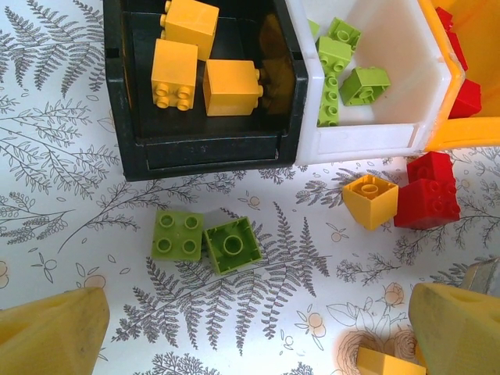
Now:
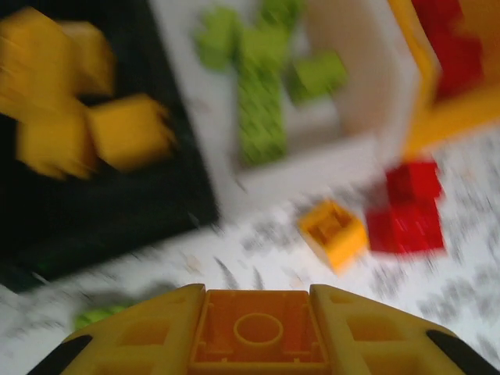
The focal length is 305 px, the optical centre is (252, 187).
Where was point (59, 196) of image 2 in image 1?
[155, 124]
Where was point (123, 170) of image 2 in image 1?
[210, 117]
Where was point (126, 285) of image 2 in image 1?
[195, 207]
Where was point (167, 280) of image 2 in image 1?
[231, 211]
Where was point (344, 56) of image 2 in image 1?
[390, 71]
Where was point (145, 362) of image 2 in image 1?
on the gripper
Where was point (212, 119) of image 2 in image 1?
hidden
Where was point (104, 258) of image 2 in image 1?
[200, 166]
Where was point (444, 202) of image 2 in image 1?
hidden
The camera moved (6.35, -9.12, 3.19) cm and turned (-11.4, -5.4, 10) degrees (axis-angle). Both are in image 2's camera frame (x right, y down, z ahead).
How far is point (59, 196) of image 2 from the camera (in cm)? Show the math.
Match in image 1: (155, 124)
Lens distortion: small
With the camera's turn undone = (155, 124) rotated by (11.4, 5.4, -10) degrees = (166, 77)
Disparity in y = 77 - 196 = -119 px
Pixels from centre = 77 - 187 = -110 px
Depth = (focal length × move down - pixels from centre × move ahead) / disparity = (305 × (-9.12) - (-110) × 3.19) / (-119) = (-2781.6 - (-350.9)) / (-119) = -2430.7 / (-119) = 20.4 cm
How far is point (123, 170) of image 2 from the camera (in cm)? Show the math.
Match in image 1: (210, 117)
Lens distortion: small
With the camera's turn undone = (210, 117) rotated by (11.4, 5.4, -10) degrees = (220, 57)
Disparity in y = 57 - 170 = -113 px
Pixels from centre = 57 - 187 = -130 px
Depth = (focal length × move down - pixels from centre × move ahead) / disparity = (305 × (-9.12) - (-130) × 3.19) / (-113) = (-2781.6 - (-414.7)) / (-113) = -2366.9 / (-113) = 20.9 cm
